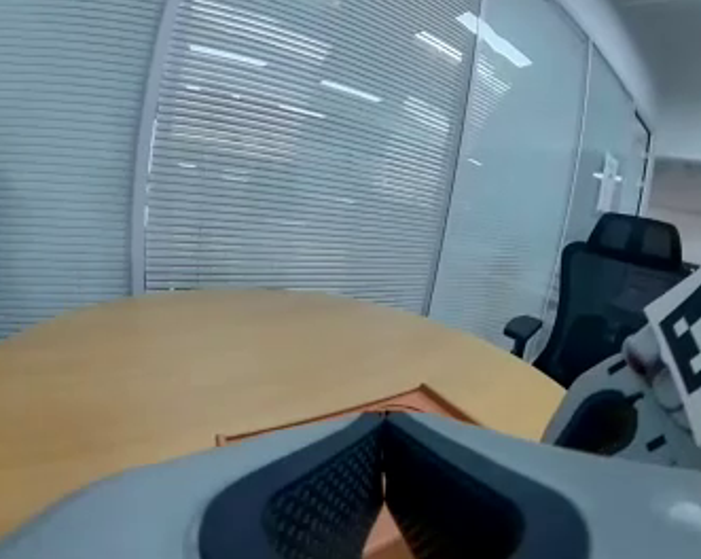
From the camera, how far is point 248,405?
43.6 cm

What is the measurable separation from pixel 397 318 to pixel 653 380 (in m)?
0.721

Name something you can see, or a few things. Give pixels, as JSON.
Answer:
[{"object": "box", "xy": [450, 409]}]

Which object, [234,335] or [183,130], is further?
[183,130]

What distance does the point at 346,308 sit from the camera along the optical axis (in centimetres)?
90.4

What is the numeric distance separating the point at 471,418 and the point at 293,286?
2.804 ft

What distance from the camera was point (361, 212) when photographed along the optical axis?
1141mm

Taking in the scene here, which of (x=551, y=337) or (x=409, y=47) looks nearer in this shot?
(x=409, y=47)

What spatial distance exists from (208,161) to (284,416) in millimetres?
755

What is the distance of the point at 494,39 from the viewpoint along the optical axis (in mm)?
1172

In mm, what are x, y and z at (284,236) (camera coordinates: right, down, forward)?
(-215, -140, 1036)

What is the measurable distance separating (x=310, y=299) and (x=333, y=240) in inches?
10.94

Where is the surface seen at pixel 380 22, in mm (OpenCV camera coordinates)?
(83, -919, 939)

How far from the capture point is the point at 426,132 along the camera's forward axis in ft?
3.817

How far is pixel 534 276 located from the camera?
5.979ft

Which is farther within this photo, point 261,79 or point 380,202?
point 380,202

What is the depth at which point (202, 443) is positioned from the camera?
35.1 centimetres

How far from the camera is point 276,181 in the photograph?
3.190ft
